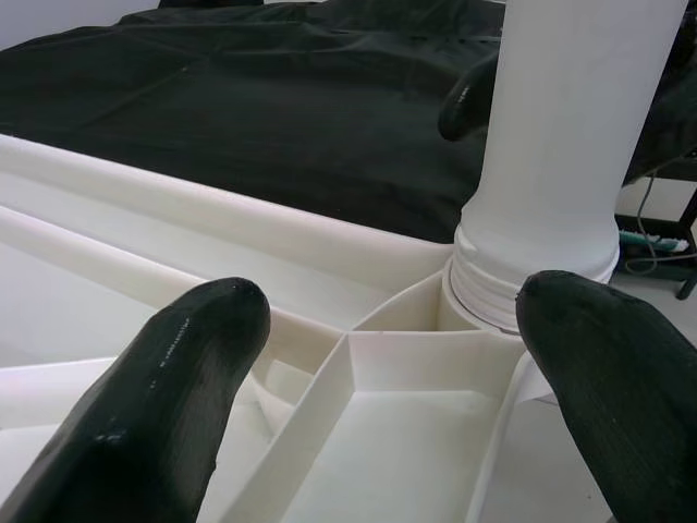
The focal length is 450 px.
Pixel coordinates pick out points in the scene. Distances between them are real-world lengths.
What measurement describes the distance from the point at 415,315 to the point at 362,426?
46 mm

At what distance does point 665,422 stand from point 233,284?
3.10 inches

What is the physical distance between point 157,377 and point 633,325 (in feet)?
0.24

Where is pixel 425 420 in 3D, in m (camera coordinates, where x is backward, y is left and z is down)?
(-0.156, -0.026, 0.057)

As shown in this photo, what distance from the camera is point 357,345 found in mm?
158

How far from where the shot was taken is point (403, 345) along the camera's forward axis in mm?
155

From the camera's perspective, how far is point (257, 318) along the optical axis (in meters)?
0.09

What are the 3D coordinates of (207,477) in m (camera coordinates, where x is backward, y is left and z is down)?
(-0.072, 0.023, 0.036)

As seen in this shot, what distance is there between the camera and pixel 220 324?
76 millimetres

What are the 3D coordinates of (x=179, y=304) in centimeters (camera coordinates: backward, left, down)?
(-8.4, 3.2, 0.9)

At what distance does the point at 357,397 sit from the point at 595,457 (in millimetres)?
98

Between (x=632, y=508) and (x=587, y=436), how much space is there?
0.01 metres

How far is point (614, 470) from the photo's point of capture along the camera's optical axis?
2.61 inches

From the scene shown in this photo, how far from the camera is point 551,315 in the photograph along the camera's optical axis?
0.08 metres

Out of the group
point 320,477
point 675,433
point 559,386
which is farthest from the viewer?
point 320,477

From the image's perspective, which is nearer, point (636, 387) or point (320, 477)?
point (636, 387)

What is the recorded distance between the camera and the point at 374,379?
0.16 metres

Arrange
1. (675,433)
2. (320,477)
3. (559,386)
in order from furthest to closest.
(320,477)
(559,386)
(675,433)

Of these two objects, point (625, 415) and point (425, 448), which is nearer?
point (625, 415)

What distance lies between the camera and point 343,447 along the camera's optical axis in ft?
0.50

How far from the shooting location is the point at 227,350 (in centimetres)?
7.6

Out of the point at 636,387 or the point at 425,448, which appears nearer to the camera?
the point at 636,387
